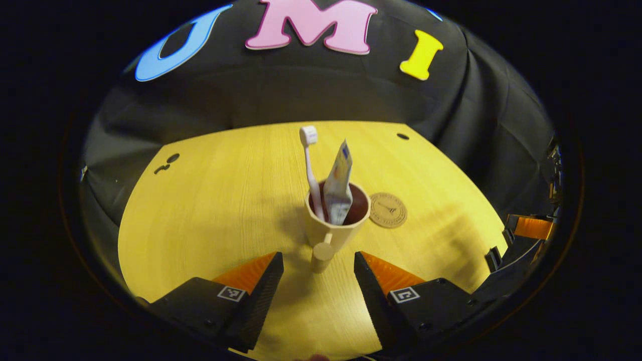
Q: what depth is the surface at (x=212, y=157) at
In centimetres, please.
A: 36.6
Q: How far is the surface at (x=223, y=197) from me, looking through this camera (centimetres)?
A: 28.0
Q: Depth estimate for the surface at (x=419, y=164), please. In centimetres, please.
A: 42.2
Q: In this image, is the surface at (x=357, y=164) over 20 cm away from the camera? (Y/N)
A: Y
